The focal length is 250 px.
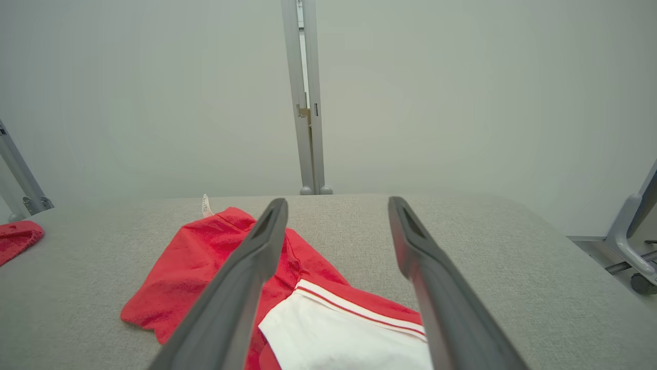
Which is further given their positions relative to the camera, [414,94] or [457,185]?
[457,185]

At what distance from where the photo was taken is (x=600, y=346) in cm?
22.6

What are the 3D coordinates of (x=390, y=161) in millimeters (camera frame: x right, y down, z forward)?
(188, -70, 767)

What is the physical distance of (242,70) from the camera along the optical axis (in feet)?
2.208

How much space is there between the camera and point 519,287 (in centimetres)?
29.1

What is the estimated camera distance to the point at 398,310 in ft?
0.793

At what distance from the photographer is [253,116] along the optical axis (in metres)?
0.727

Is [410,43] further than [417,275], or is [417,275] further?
[410,43]

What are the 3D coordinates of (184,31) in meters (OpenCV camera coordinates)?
(-0.373, -0.393, 0.635)

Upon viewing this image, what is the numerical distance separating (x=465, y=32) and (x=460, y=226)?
0.503 metres

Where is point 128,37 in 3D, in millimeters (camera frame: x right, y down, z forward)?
(-530, -387, 644)

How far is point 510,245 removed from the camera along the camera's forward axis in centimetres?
35.7

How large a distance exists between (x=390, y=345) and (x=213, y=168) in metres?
0.753

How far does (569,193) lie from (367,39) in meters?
0.785

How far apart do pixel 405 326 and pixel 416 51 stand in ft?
2.096

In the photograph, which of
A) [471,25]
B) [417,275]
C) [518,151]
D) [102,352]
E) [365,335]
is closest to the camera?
[417,275]

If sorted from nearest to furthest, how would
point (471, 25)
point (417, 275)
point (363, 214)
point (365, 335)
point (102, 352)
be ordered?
point (417, 275)
point (365, 335)
point (102, 352)
point (363, 214)
point (471, 25)

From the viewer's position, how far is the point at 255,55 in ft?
2.153

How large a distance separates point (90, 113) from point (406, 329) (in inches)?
39.44

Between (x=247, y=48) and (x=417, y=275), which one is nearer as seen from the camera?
(x=417, y=275)

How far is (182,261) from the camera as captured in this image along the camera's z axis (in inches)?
11.75

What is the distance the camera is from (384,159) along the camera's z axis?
0.765 meters

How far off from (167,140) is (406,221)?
0.867 m
